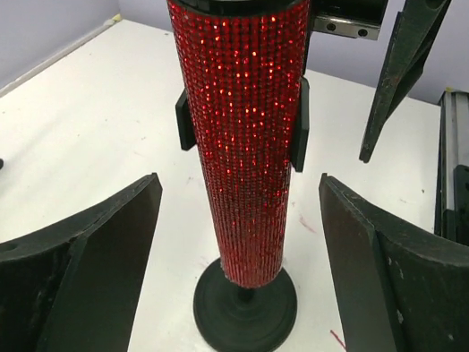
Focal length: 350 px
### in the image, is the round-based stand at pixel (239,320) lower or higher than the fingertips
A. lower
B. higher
A.

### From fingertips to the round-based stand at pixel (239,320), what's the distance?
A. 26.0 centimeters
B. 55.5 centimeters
A.

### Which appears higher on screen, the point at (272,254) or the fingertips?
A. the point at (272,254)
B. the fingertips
B.

